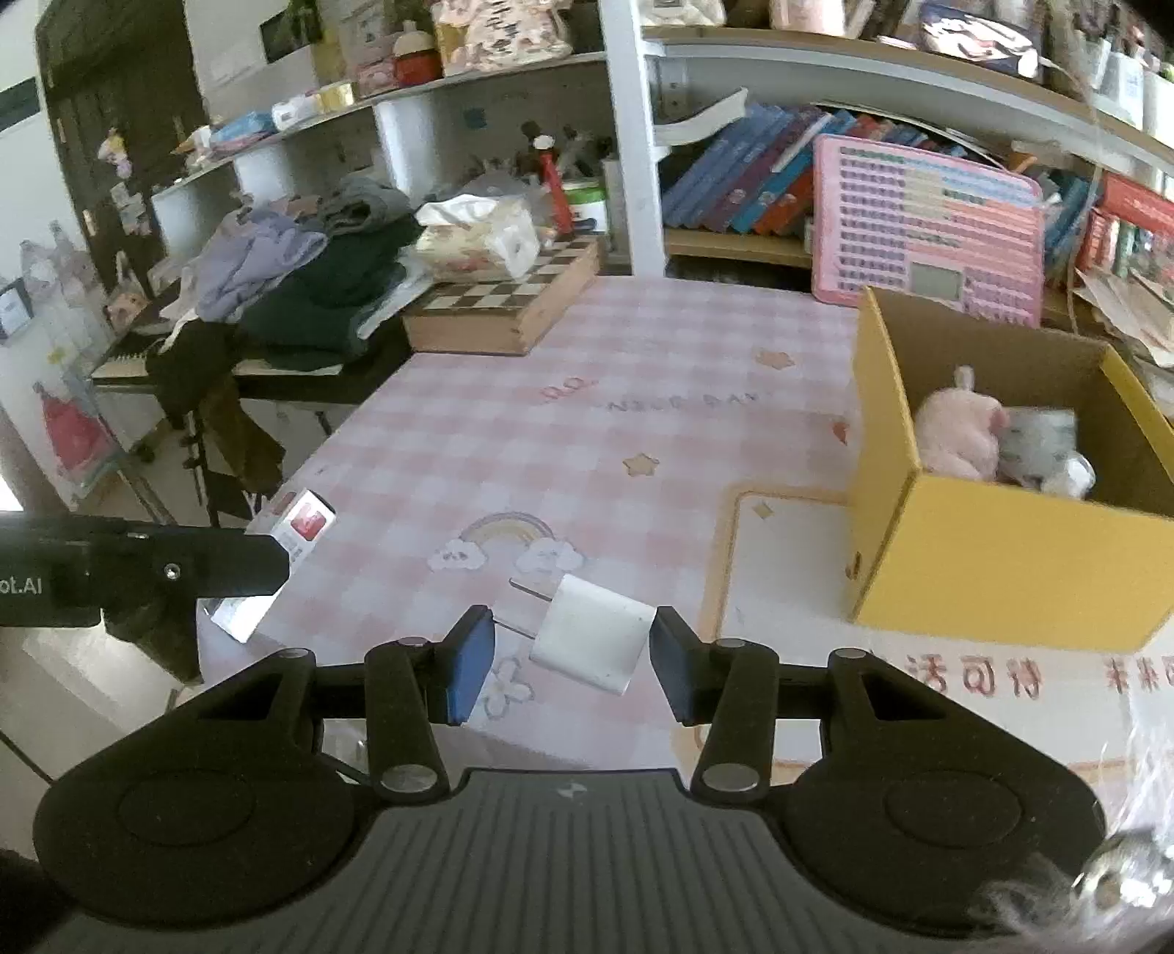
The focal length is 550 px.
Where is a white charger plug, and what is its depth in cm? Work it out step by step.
Pixel: (591, 643)
Opposite edges: (556, 671), (590, 582)
Apparent span = √((590 − 556)² + (671 − 582)²) = 95 px
Actual span ≈ 2.4 cm
Distance from the camera = focal length × actual span ÷ apparent span = 550 × 2.4 ÷ 95 = 13.9 cm
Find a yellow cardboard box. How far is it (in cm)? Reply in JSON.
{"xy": [984, 558], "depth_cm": 21.2}
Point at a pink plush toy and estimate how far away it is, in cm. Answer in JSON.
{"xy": [954, 432], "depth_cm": 29.2}
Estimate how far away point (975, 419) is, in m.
0.29
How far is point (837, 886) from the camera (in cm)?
3.5
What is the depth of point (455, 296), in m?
0.58
